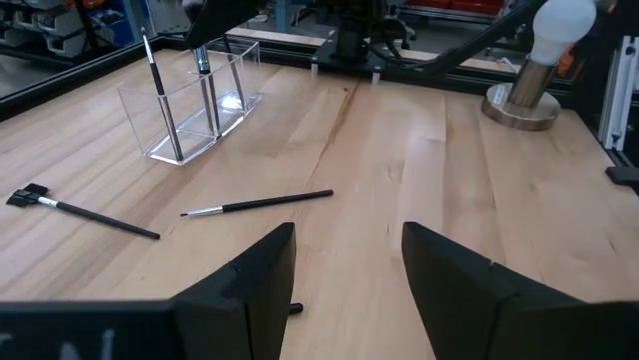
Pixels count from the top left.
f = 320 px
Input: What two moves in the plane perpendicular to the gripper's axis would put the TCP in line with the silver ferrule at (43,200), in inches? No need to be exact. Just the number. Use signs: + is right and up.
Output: (-10, -2)
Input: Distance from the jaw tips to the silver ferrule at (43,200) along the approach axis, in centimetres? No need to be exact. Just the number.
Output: 16
